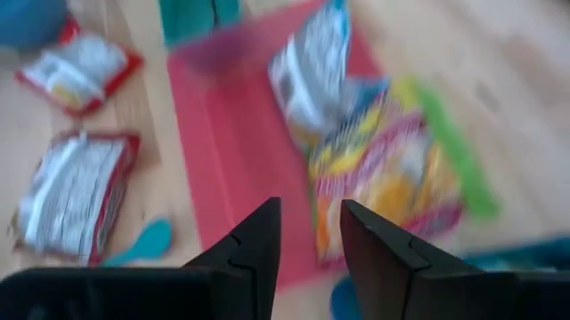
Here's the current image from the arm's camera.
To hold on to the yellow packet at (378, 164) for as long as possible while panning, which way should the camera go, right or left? right
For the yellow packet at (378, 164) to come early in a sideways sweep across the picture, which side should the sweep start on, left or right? right
